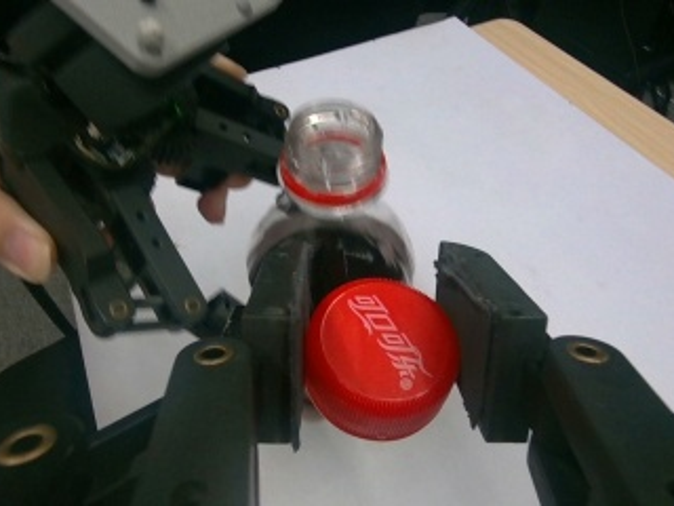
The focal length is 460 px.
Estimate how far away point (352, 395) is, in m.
0.077
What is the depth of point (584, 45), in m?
1.380
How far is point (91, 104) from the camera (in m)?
0.125
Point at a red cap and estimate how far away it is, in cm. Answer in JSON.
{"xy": [382, 342], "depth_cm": 8.3}
